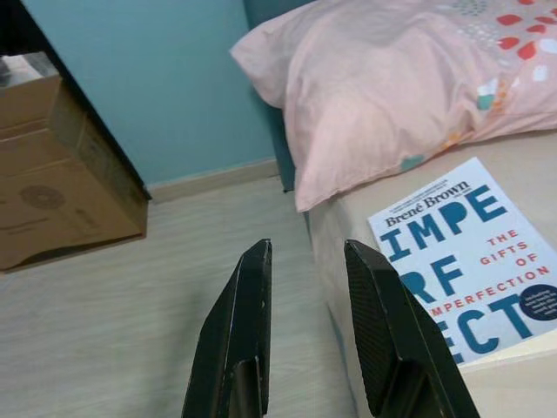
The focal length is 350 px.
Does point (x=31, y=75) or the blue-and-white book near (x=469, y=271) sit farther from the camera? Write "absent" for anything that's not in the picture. point (x=31, y=75)
